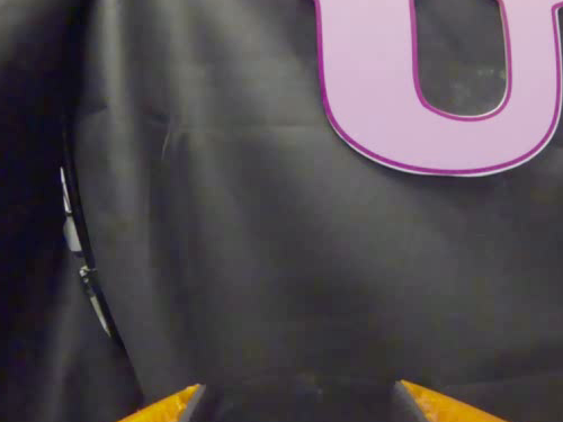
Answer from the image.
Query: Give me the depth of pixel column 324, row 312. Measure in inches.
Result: Maybe 14.4 inches.
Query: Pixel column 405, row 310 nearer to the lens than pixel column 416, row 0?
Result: Nope.
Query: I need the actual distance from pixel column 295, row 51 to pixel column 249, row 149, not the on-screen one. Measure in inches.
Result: Best guess: 4.7 inches.
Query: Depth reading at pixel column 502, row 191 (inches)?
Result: About 12.4 inches from the camera.
